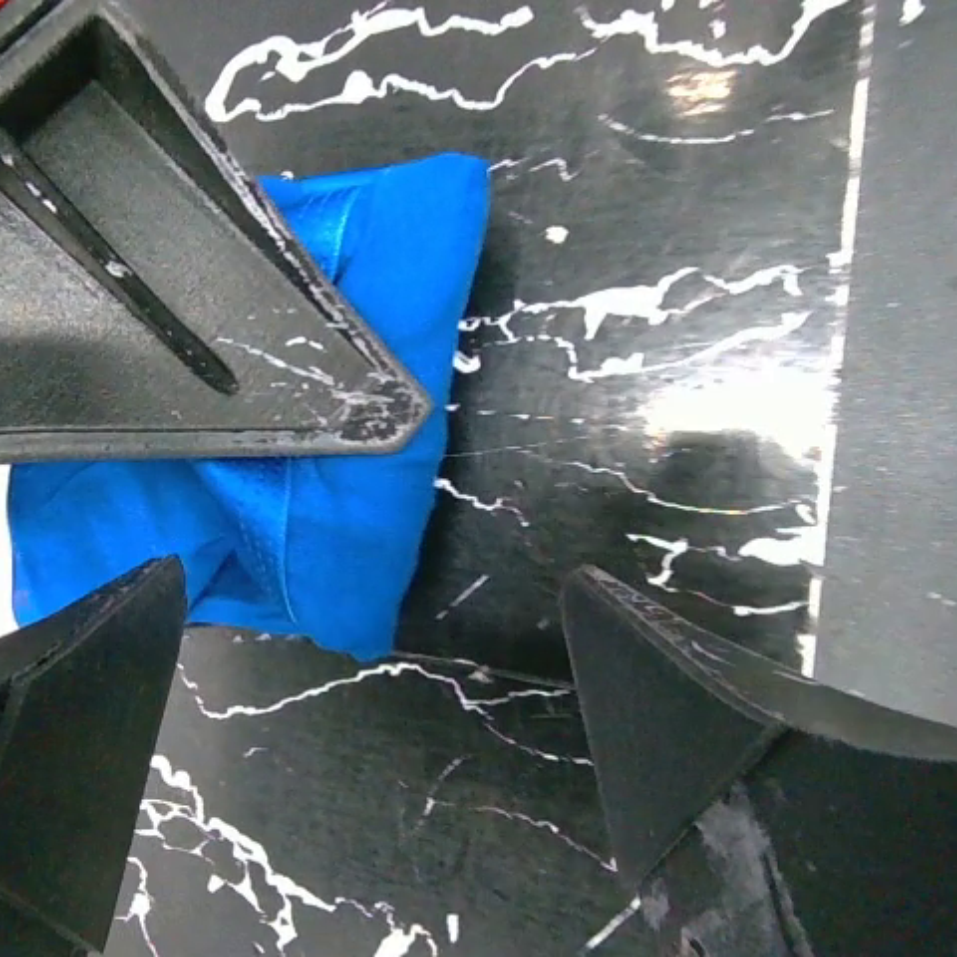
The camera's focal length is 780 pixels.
Should the end effector go left or right so it's aligned with the blue fabric near 296,547? Left.
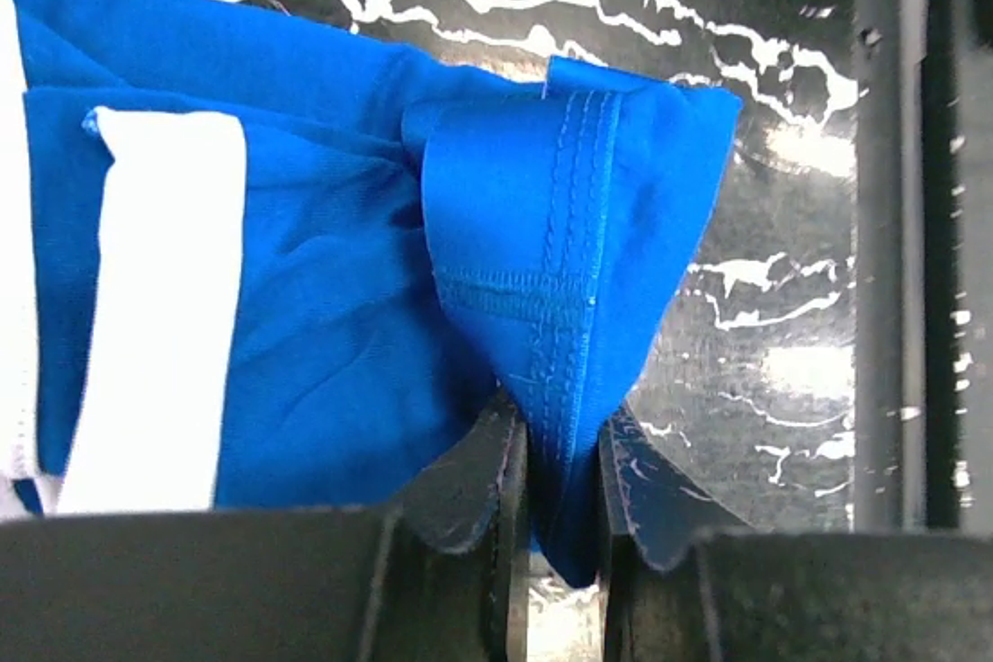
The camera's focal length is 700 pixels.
Should the end effector go left or right so it's aligned with the blue fabric near 461,229? Left.
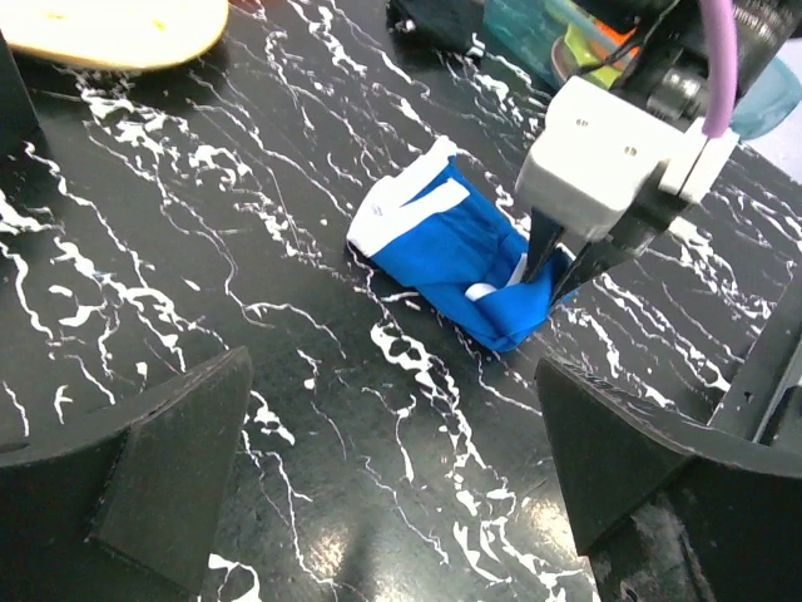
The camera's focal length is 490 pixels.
Should the end effector go left or right so it's aligned with the fabric near 421,225? Right.
